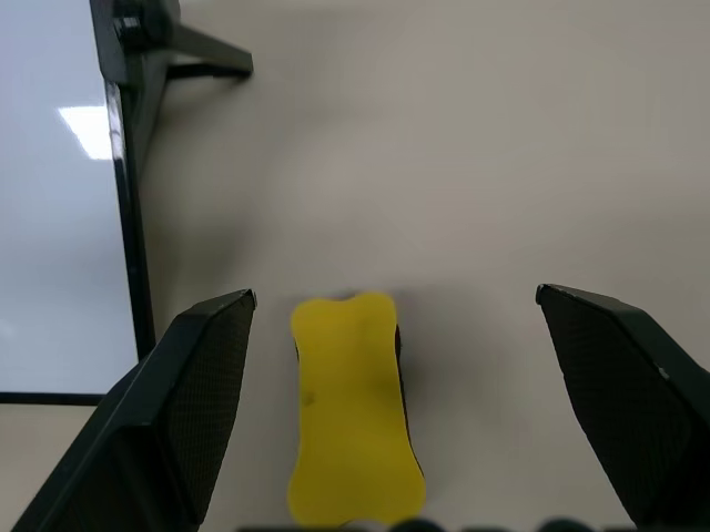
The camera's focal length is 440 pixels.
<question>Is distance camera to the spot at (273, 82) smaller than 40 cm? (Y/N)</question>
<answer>Y</answer>
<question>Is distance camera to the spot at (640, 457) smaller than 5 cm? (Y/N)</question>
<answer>N</answer>
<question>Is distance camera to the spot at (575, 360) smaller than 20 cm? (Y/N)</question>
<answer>Y</answer>
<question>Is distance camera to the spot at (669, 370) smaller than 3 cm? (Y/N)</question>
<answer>N</answer>
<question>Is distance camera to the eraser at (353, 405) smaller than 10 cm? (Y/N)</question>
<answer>N</answer>
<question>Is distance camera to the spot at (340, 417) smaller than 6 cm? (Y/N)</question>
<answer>N</answer>
